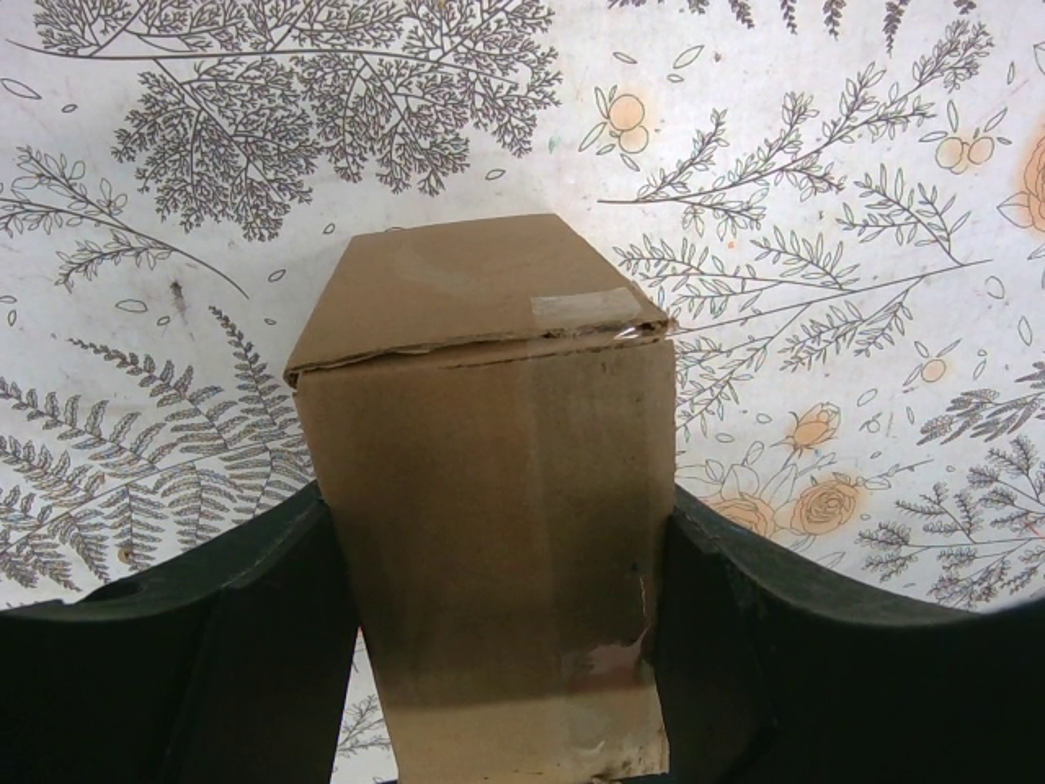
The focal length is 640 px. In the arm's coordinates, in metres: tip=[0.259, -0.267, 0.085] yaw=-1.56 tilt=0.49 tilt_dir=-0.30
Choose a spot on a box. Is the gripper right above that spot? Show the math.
Box: pixel (490, 474)
Spot straight below the gripper: (503, 475)
Offset right in the image ≈ -0.008 m
Offset up in the image ≈ 0.021 m
Image right, in the arm's axes = (cos(yaw), sin(yaw)) = (cos(-1.56), sin(-1.56)) = (0.011, -1.000)
Image up, in the arm's axes = (-sin(yaw), cos(yaw)) = (1.000, 0.011)
Move = offset right * image right + offset up * image up = -0.008 * (0.011, -1.000) + 0.021 * (1.000, 0.011) = (0.021, 0.008) m
Target = tip + move = (0.259, -0.267) + (0.021, 0.008) = (0.280, -0.259) m
Length of the move = sqrt(0.021^2 + 0.008^2) = 0.022 m
Lined up (within 0.02 m)? 0.022 >= 0.02, so no
